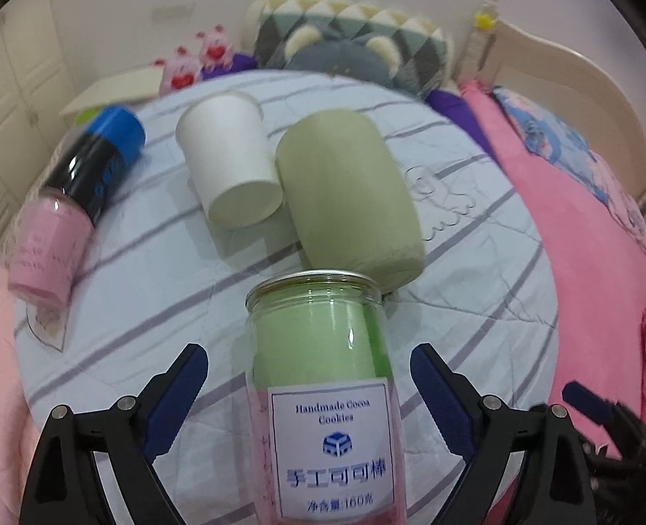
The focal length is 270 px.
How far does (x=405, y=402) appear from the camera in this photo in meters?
0.140

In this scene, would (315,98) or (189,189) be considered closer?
(189,189)

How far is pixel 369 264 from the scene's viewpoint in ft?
0.407

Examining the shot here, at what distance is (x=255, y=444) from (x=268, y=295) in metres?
0.062

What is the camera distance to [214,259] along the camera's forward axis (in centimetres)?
17.2

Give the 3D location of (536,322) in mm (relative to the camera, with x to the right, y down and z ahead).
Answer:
(187, 49, 176)

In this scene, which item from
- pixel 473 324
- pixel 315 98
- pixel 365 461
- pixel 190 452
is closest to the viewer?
pixel 365 461

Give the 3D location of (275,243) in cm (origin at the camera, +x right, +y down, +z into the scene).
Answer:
(-3.2, -1.3, 18.4)

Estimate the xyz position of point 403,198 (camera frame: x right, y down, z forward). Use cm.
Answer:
(4.3, -3.4, 13.8)

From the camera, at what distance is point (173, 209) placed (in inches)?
7.37

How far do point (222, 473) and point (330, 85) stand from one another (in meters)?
0.424

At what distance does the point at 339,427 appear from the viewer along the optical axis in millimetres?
80

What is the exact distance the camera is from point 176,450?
108mm

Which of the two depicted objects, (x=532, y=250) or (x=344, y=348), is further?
(x=532, y=250)

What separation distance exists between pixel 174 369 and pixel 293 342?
4.7 cm

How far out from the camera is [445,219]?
0.706 feet

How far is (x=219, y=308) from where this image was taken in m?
0.156

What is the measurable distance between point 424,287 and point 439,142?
0.198 meters

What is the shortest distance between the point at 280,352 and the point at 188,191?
16.7 cm

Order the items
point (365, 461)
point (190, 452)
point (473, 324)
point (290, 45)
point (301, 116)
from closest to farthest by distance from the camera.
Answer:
point (365, 461)
point (190, 452)
point (473, 324)
point (301, 116)
point (290, 45)

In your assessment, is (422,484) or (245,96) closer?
(422,484)

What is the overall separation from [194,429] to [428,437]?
0.449ft

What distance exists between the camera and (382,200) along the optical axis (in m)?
0.131
